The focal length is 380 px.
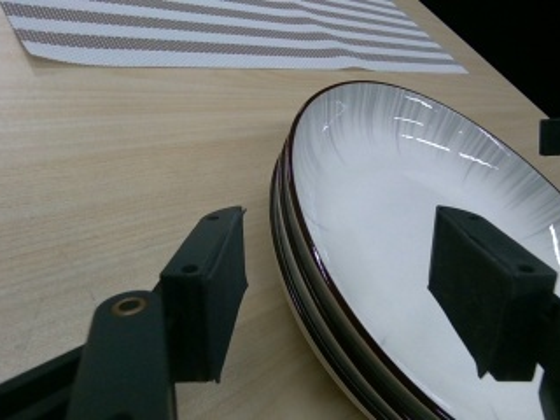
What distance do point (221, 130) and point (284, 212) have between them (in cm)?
8.9

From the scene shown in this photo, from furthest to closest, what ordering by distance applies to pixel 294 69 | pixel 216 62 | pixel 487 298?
pixel 294 69 > pixel 216 62 > pixel 487 298

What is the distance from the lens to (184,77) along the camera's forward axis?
8.49 inches

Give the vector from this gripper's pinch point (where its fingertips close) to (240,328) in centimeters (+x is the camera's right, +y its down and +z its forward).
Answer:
(-3.2, 3.5, 2.5)

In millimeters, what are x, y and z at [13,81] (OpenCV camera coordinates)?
(-112, -54, 169)

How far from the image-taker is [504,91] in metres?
0.460

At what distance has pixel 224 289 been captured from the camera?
0.082 meters

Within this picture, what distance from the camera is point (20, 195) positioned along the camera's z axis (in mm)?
138

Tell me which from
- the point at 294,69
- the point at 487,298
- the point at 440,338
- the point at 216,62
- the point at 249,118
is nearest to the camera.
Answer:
the point at 487,298

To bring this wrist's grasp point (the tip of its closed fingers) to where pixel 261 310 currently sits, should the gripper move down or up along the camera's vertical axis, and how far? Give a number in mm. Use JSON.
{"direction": "down", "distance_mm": 31}

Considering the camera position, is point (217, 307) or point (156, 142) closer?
point (217, 307)

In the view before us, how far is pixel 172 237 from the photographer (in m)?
0.150

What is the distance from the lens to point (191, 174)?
174 millimetres

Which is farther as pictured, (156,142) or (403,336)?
(156,142)

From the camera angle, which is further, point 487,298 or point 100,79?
point 100,79

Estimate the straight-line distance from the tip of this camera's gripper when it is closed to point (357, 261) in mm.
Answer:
56

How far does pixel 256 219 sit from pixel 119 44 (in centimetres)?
12.7

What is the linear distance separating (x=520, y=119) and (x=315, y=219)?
1.257 ft

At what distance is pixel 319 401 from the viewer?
0.131 metres

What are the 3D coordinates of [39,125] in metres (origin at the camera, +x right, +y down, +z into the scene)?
(-0.096, -0.034, 0.160)

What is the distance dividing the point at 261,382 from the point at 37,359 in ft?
0.216

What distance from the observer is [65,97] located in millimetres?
174

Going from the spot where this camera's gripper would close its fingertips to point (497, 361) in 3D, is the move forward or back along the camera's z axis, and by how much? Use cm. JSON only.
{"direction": "back", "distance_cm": 4.1}

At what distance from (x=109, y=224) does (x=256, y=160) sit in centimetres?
7.9

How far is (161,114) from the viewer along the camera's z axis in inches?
7.51

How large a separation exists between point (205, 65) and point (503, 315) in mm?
213

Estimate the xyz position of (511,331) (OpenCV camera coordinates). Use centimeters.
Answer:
(4.4, 2.3, 6.9)
